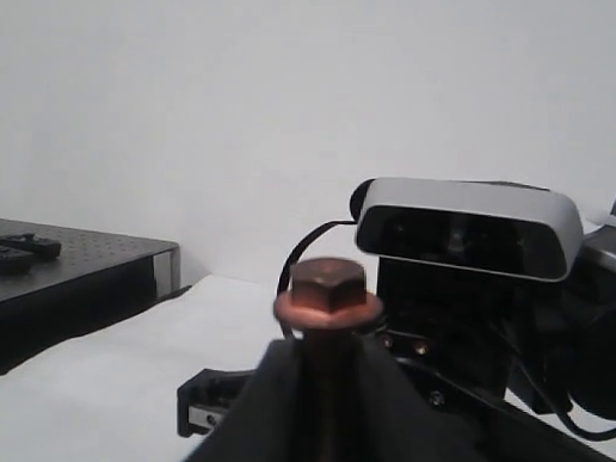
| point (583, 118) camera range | 68.2cm |
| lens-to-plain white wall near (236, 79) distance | 83.0cm |
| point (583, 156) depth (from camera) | 68.9cm |
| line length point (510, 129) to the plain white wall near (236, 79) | 37.6cm |
